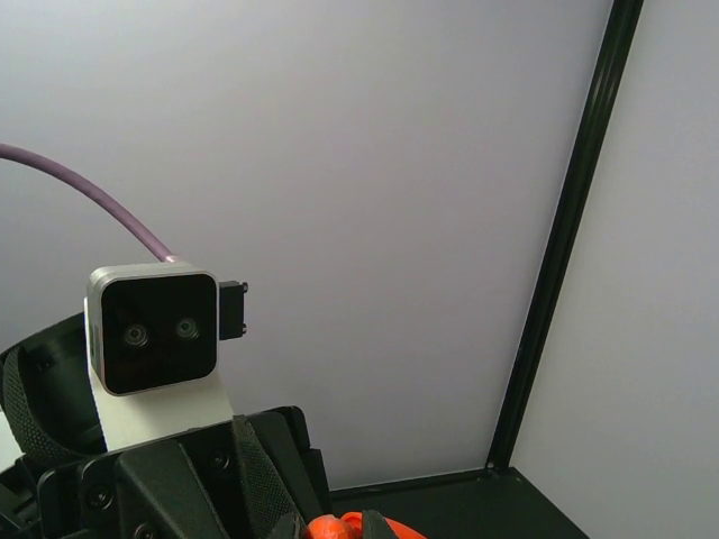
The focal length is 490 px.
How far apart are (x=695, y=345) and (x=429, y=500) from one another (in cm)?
43.7

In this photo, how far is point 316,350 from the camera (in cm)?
71.9

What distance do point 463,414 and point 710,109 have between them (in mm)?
577

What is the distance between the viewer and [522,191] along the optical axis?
78.2cm

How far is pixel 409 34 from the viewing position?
63.3cm

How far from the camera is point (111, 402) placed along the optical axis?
0.554 feet

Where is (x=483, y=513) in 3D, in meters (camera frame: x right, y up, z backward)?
(0.194, -0.384, -0.778)

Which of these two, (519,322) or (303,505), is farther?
(519,322)

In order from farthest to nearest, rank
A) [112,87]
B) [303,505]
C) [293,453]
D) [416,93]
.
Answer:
[416,93] > [112,87] > [293,453] > [303,505]

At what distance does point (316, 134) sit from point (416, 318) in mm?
327

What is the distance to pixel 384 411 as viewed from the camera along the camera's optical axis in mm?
807

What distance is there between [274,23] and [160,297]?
49.7 centimetres

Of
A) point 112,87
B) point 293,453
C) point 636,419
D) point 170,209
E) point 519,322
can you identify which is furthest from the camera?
point 519,322

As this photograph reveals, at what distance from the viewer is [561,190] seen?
2.667 ft

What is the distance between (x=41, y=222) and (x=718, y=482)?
87.4cm

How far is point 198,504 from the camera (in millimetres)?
139

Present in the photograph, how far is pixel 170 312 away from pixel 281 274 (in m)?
0.491

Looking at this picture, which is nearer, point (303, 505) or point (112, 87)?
point (303, 505)

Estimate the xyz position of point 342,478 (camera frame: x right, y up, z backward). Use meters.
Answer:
(-0.030, -0.353, -0.815)

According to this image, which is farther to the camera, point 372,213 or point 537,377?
point 537,377

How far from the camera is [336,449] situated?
2.597 ft

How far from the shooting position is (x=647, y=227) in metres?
0.715

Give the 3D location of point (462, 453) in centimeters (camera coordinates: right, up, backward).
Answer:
(18.8, -33.9, -91.2)
